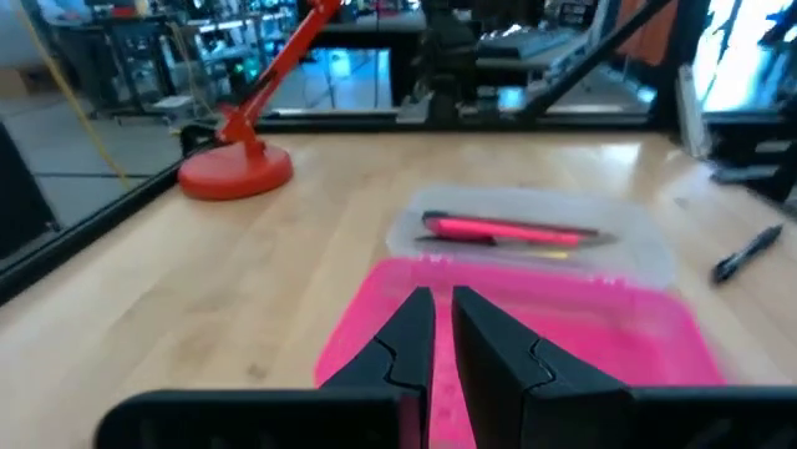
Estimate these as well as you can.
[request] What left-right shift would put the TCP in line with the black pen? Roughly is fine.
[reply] right 272 millimetres
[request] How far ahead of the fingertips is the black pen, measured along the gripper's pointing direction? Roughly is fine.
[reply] 218 millimetres
